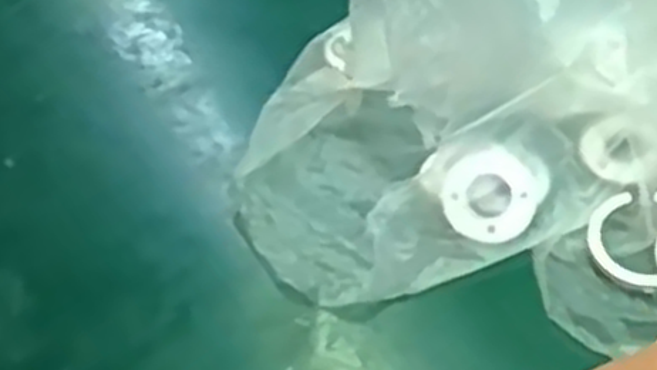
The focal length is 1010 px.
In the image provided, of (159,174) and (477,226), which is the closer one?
(477,226)

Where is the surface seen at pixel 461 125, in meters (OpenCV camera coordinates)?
(0.063, -0.028, 0.473)

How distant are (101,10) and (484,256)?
30.1 centimetres

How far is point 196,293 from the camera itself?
1.530ft

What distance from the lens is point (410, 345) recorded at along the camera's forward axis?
1.446ft

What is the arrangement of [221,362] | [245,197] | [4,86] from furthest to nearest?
[4,86] > [245,197] > [221,362]

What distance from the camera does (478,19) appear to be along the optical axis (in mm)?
460

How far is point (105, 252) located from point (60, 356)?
0.05 meters

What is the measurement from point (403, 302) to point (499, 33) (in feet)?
0.44

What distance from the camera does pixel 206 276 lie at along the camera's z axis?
0.47 m

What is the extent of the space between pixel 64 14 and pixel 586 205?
34.2 cm

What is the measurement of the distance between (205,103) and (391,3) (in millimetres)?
168

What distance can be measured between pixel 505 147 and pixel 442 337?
0.10 m

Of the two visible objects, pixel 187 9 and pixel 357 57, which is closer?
pixel 357 57

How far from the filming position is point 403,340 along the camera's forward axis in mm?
442

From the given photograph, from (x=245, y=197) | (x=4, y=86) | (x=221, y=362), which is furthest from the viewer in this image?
(x=4, y=86)

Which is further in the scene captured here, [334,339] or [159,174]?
[159,174]

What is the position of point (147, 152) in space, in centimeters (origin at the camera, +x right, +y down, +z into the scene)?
(-9.4, -1.7, 53.5)

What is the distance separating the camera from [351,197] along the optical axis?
0.50 meters

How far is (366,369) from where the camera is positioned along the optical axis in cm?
43.4

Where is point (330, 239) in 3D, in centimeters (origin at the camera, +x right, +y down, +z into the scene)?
(0.1, 2.6, 47.9)

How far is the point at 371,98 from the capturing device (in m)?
0.54

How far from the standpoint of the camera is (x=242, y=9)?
0.63 m
